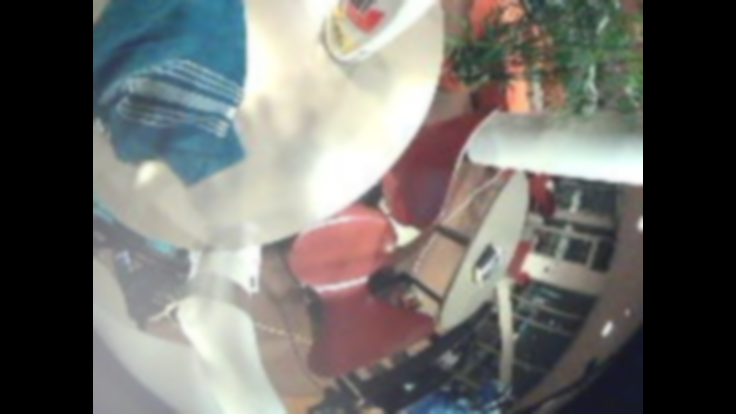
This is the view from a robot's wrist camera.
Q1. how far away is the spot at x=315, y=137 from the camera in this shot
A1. 9.6 inches

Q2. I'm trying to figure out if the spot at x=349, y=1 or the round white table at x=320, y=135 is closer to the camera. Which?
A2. The spot at x=349, y=1

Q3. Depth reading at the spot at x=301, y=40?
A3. 6.9 inches

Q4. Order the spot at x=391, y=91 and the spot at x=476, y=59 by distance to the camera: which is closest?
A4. The spot at x=391, y=91

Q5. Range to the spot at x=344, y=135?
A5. 10.4 inches

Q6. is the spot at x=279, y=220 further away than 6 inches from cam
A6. Yes

